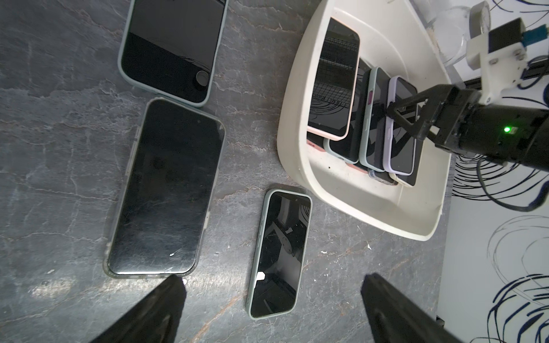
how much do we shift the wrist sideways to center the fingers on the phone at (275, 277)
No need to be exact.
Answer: right 4 mm
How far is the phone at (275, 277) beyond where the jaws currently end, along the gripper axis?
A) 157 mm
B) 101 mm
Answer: B) 101 mm
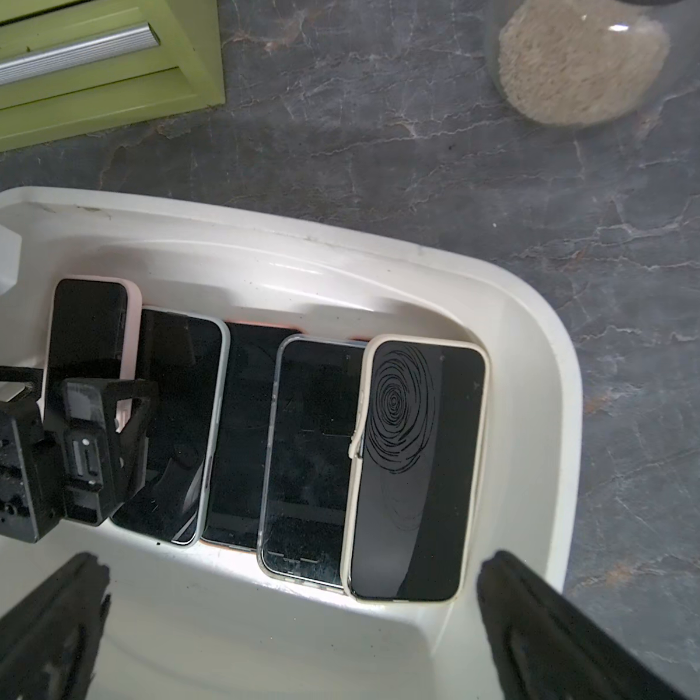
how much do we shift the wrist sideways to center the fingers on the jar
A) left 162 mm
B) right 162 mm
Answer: B) right 162 mm
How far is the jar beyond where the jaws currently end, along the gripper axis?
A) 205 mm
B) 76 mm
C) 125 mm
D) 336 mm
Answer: A) 205 mm
